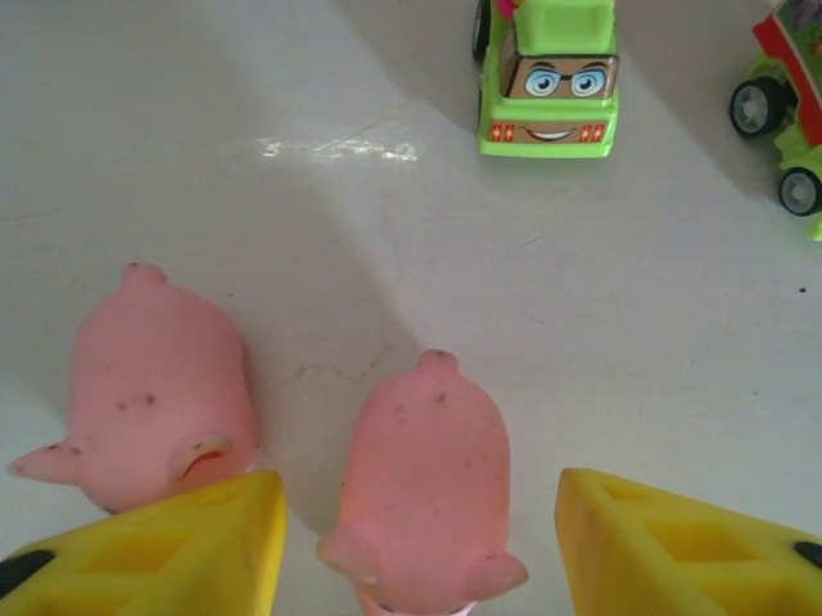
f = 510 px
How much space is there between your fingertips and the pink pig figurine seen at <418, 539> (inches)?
0.6 inches

